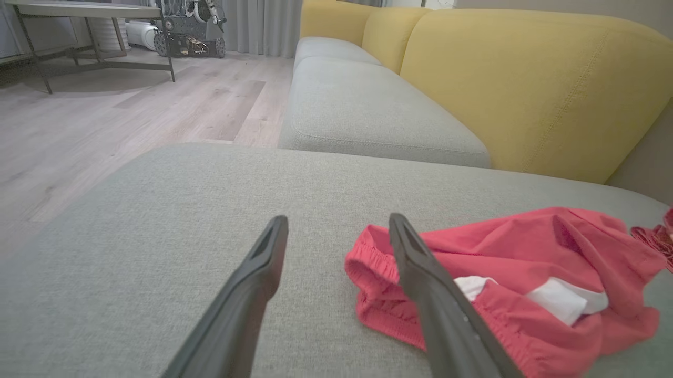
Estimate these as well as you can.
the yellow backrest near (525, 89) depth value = 641 mm
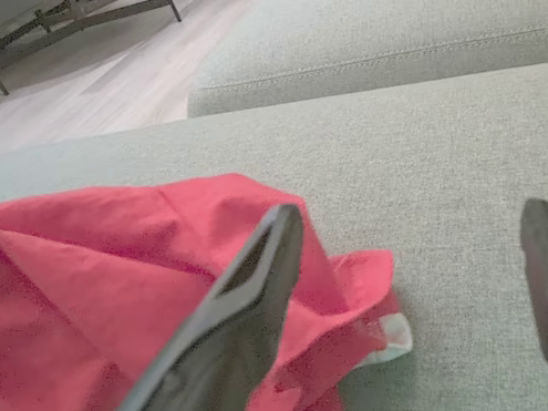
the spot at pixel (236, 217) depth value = 204 mm
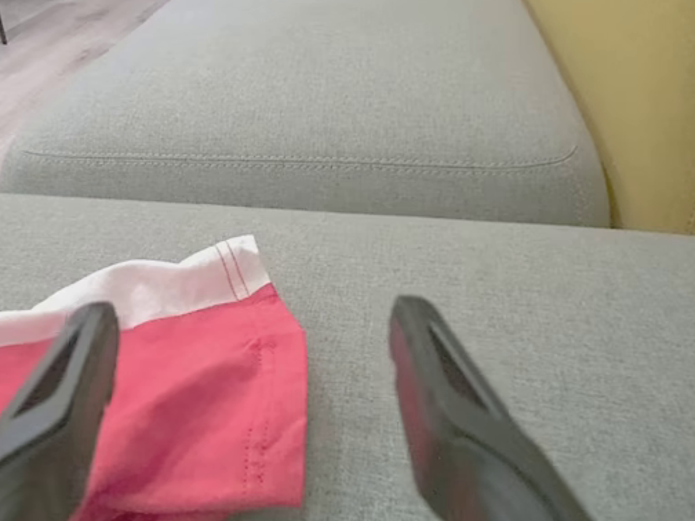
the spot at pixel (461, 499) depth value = 82 mm
